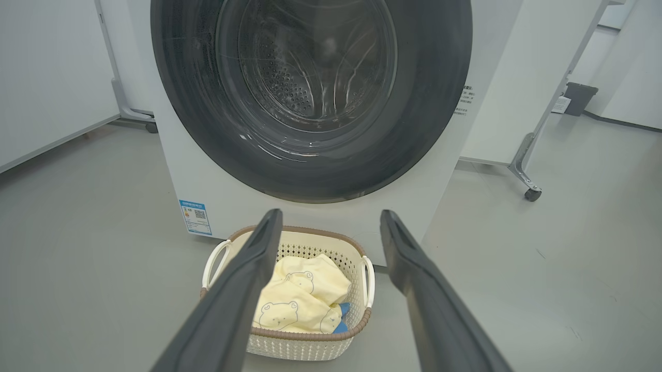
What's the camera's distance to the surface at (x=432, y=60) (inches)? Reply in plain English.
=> Measured from the camera, the surface at (x=432, y=60) is 13.8 inches away.
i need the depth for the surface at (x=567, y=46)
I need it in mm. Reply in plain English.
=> The estimated depth of the surface at (x=567, y=46) from the camera is 876 millimetres.
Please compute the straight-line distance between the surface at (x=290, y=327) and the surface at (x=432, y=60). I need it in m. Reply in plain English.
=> The surface at (x=290, y=327) and the surface at (x=432, y=60) sit about 0.489 metres from each other.
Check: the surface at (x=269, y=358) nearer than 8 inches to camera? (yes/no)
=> no
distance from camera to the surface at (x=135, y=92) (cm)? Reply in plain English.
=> The estimated depth of the surface at (x=135, y=92) from the camera is 115.2 centimetres.
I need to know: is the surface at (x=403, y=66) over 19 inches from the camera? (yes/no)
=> no
